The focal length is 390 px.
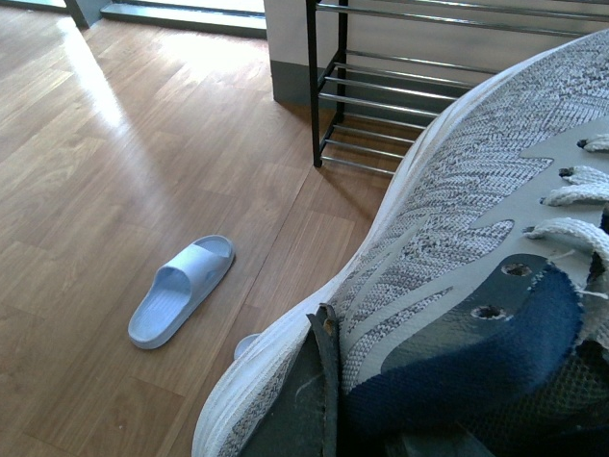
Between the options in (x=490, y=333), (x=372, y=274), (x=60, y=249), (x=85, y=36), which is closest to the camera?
(x=490, y=333)

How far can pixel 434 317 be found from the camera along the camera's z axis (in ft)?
0.230

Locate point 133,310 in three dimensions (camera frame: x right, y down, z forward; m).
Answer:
(-0.314, 0.150, 0.698)

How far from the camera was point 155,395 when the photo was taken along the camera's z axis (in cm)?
60.1

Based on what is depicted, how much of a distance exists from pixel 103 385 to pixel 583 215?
2.336ft

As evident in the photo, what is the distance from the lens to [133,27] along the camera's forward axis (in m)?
1.538

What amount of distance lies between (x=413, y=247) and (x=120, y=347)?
0.689 metres

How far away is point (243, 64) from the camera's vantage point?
126.1 centimetres

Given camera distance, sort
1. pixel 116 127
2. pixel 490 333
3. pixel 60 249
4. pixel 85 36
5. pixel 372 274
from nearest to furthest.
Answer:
pixel 490 333, pixel 372 274, pixel 60 249, pixel 116 127, pixel 85 36

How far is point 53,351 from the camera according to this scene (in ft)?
2.167

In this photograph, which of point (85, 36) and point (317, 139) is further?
point (85, 36)

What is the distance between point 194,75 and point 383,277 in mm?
1311

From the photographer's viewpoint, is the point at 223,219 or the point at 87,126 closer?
the point at 223,219

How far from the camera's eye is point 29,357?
0.658m

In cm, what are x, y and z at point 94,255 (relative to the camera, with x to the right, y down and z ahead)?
(-43.1, 5.5, 78.3)

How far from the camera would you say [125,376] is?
2.050 feet

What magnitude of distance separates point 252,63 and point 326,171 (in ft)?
1.971

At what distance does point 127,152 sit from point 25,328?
1.606ft

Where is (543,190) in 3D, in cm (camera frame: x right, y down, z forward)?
(5.8, -0.9, 9.3)

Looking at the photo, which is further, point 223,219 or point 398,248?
point 223,219

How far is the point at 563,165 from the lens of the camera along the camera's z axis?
99 millimetres

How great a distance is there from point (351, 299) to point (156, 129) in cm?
109.0

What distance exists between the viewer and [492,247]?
0.271ft
